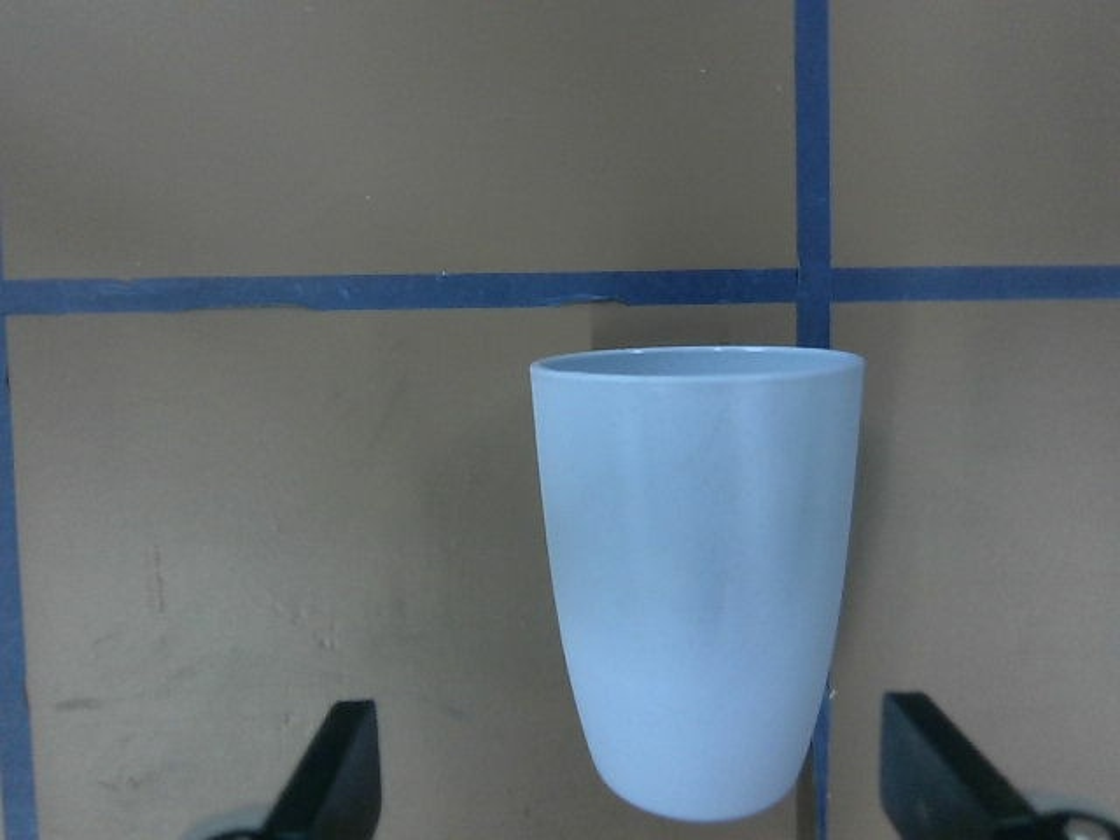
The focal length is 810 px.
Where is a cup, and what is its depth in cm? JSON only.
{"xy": [697, 578], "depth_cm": 17.4}
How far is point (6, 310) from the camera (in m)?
0.226
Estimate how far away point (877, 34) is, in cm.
22.6
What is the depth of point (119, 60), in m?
0.221
